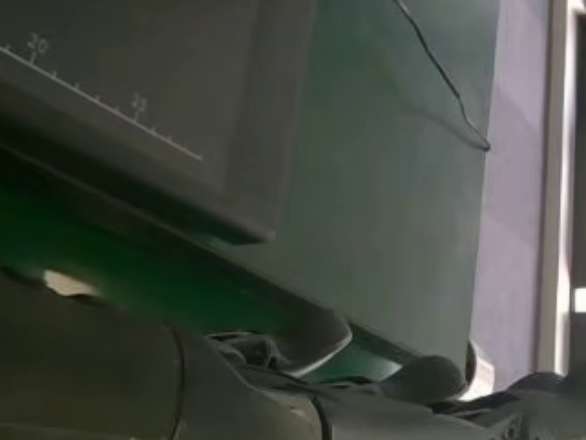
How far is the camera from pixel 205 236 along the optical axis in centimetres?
37.3

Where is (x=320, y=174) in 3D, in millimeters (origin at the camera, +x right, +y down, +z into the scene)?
(17, -26, 451)

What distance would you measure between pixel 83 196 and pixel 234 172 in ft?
0.204

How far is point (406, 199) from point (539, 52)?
1.974 meters

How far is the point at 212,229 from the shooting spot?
1.174ft

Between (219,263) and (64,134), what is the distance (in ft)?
0.410

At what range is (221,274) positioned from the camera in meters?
0.414

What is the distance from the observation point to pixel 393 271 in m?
0.509

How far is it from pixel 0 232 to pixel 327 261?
0.578ft

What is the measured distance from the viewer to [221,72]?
0.351 m

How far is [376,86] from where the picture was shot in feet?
1.653

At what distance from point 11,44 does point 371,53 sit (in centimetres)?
27.4

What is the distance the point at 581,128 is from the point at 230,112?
7.497 ft

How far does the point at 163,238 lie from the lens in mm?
376

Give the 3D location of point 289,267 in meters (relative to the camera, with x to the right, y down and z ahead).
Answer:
(0.000, 0.025, 0.426)

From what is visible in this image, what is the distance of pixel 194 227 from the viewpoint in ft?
1.181

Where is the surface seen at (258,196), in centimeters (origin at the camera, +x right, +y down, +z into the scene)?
(-1.4, -1.1, 36.6)

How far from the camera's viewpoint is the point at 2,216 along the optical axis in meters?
0.345
